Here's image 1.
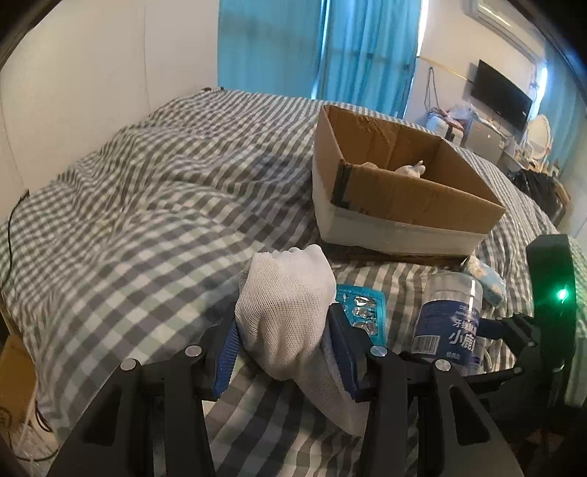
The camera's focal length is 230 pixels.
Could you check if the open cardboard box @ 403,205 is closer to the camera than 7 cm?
nope

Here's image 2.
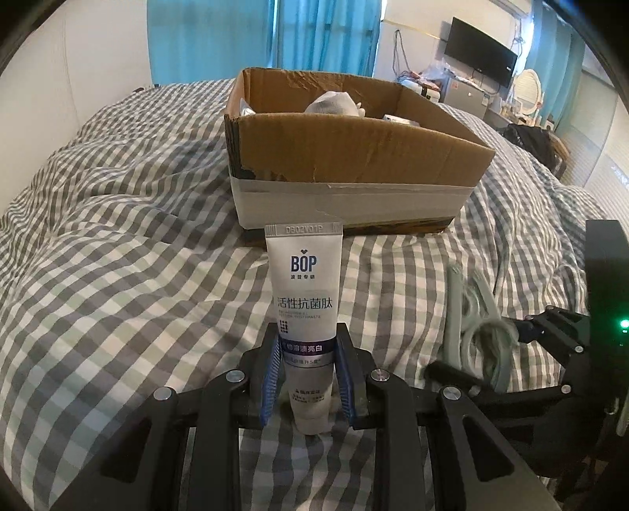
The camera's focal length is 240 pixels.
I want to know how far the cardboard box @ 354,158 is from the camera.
12.9 cm

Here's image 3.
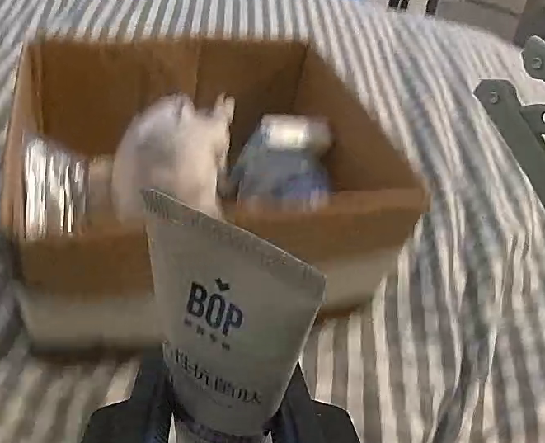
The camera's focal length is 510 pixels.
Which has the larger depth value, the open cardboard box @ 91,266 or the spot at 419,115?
the spot at 419,115

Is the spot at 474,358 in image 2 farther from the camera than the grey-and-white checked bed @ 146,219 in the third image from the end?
nope

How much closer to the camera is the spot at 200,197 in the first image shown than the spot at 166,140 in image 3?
3.9 cm

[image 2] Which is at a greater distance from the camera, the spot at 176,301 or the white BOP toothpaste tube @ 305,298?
the spot at 176,301

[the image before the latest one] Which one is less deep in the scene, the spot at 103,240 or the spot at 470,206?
the spot at 103,240

